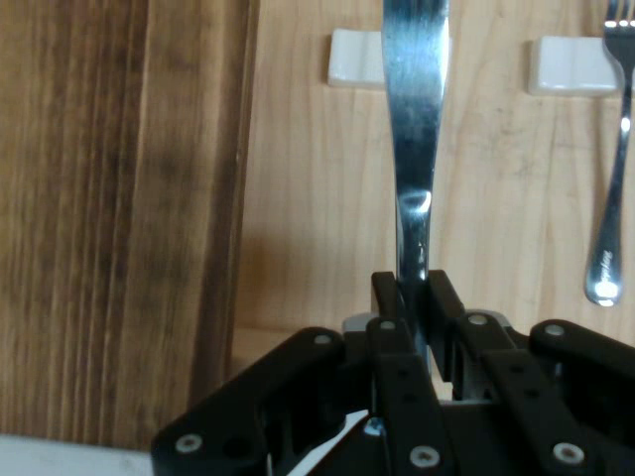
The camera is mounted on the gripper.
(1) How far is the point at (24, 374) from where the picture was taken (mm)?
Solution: The camera is 282 millimetres from the point at (24, 374).
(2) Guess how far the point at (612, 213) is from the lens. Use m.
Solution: Its depth is about 0.360 metres.
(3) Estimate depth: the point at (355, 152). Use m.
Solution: Its depth is about 0.376 metres.
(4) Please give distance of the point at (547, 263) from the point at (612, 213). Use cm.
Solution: Roughly 4.8 centimetres in a straight line.
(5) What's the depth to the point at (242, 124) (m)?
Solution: Maybe 0.278 metres.
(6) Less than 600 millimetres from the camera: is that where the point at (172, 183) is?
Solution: yes
